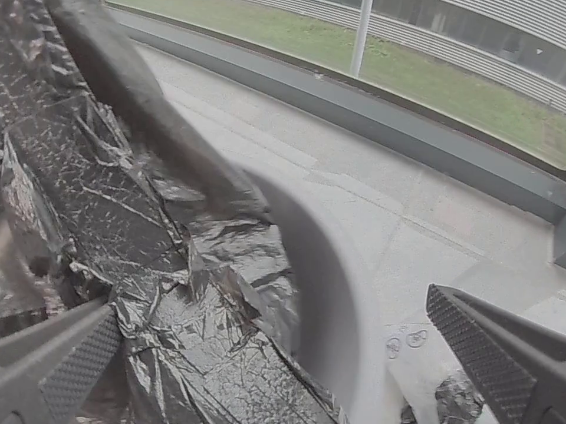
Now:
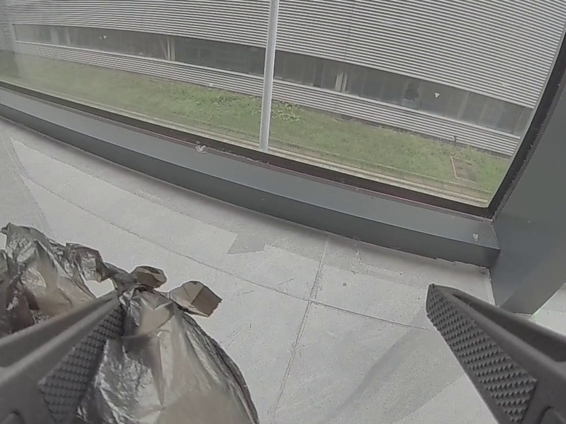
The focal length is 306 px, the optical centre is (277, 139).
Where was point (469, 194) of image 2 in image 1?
[551, 158]
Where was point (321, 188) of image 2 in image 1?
[423, 125]
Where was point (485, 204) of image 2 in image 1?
[564, 167]
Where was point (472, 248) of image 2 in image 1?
[545, 203]
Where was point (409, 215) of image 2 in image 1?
[496, 161]
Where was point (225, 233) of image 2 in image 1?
[337, 151]
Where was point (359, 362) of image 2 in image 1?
[435, 272]
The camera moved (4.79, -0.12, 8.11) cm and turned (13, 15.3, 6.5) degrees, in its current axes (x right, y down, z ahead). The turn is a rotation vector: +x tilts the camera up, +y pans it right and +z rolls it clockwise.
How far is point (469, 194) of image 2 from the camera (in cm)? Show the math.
Match in image 1: (551, 158)
Lens distortion: too large to triangulate
Estimated depth ≈ 44.1 cm
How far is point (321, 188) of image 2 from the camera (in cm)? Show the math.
Match in image 1: (423, 125)
Lens distortion: too large to triangulate
Estimated depth ≈ 47.1 cm
